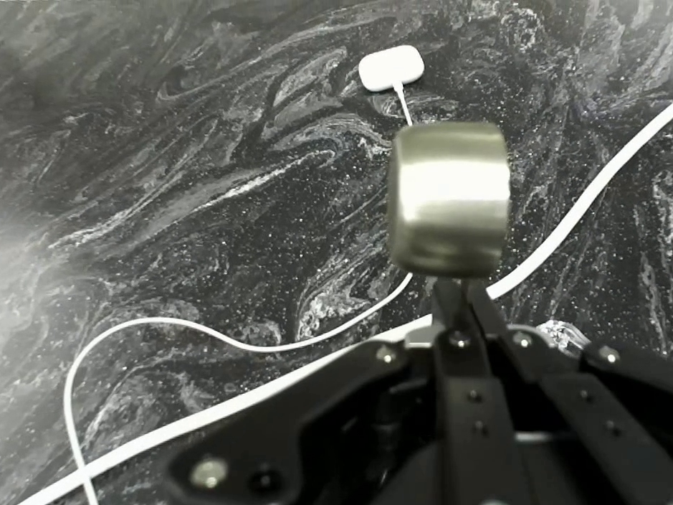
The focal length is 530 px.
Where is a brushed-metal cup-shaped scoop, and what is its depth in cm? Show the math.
Location: (448, 194)
Edges: (448, 122), (448, 276)
Size in the image = 276 − 122 = 154 px
Physical size ≈ 3.8 cm
Depth = focal length × physical size ÷ size in the image = 530 × 3.8 ÷ 154 = 13.1 cm
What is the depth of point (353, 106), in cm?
49.3
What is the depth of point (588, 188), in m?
0.37
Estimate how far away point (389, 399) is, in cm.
11.8
